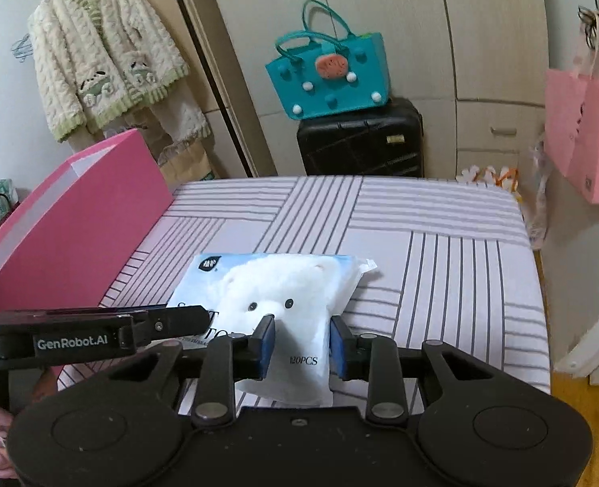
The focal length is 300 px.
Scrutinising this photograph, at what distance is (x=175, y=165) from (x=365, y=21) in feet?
2.880

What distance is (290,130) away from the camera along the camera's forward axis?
1.048m

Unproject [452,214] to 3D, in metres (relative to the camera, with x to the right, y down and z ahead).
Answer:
(0.130, -0.026, 0.229)

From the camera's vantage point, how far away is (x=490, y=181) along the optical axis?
34.88 inches

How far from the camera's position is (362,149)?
787 millimetres

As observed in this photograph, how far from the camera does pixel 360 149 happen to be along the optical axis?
2.590ft

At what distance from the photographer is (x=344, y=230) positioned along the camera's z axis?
24.5 centimetres

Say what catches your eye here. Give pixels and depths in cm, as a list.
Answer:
- pack [279,283]: 16.8 cm
- fluffy cardigan [106,59]: 72.5 cm

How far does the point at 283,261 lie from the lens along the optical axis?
177mm

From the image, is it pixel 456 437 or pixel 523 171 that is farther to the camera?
pixel 523 171

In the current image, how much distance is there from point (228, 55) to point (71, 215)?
1140 millimetres

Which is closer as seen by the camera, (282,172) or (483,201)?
(483,201)

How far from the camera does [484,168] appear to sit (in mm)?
927

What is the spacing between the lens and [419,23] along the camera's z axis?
2.148 feet

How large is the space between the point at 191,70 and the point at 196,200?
103.6 cm

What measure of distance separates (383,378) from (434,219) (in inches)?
7.60

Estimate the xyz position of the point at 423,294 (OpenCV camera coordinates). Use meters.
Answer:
(0.082, 0.033, 0.183)

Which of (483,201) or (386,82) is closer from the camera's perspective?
(483,201)
